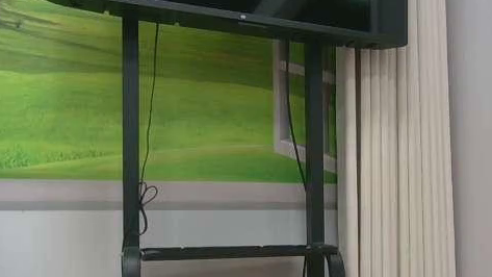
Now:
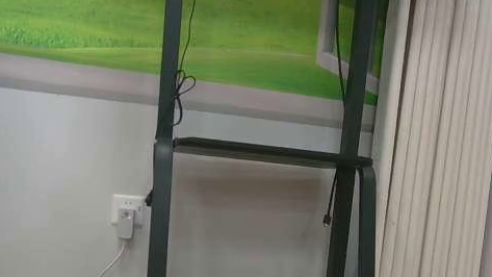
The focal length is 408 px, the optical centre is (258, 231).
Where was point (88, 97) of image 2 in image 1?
[53, 210]
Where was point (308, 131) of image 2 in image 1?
[274, 216]
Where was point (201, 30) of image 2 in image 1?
[160, 134]
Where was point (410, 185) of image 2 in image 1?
[378, 261]
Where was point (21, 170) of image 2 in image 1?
out of view
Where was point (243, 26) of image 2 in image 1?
[201, 126]
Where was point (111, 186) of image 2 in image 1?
out of view
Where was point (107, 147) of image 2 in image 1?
[76, 256]
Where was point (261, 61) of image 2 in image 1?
[221, 156]
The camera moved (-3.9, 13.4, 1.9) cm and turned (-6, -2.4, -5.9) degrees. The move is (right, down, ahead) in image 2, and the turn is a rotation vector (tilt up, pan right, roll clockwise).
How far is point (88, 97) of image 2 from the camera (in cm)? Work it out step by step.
In image 1: (53, 210)
Lens distortion: small
Without the rotation = (53, 210) rotated by (6, 2.4, 5.9) degrees = (77, 148)
Parallax in y = 148 − 97 = 51 px
Pixels from centre = 148 − 231 = -83 px
Depth = (focal length × move down − pixels from centre × move ahead) / parallax = (408 × 13.4 − (-83) × 1.9) / 51 = (5467.2 − (-157.7)) / 51 = 5624.9 / 51 = 110.3 cm
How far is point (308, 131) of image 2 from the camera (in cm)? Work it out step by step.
In image 1: (274, 216)
Lens distortion: small
Without the rotation = (274, 216) rotated by (6, 2.4, 5.9) degrees = (295, 176)
Parallax in y = 176 − 131 = 45 px
Pixels from centre = 176 − 231 = -55 px
Depth = (focal length × move down − pixels from centre × move ahead) / parallax = (408 × 13.4 − (-55) × 1.9) / 45 = (5467.2 − (-104.5)) / 45 = 5571.7 / 45 = 123.8 cm
